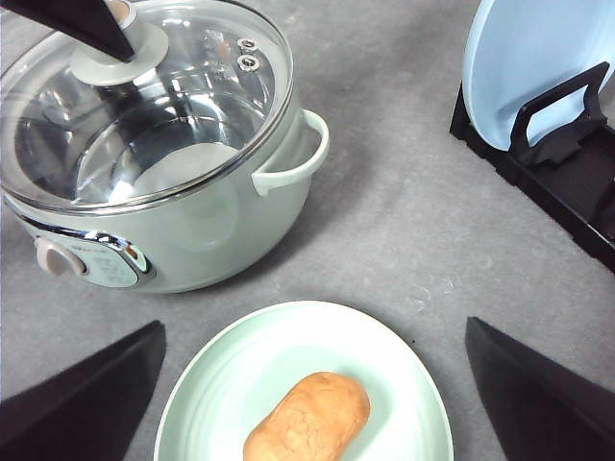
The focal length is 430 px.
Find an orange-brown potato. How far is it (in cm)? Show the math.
Pixel: (307, 417)
Edges: (267, 416), (368, 416)
Apparent span = 368 - 267 = 101 px
Physical span ≈ 6.6 cm
Depth = focal length * physical span / apparent span = 430 * 6.6 / 101 = 28.1 cm
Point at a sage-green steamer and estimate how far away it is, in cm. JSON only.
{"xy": [211, 230], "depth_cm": 31.2}
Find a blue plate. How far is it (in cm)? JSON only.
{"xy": [528, 67], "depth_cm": 40.4}
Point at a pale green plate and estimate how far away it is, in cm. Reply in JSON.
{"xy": [240, 364], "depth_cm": 33.9}
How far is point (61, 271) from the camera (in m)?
0.319
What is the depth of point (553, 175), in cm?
41.8
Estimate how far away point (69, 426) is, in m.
0.074
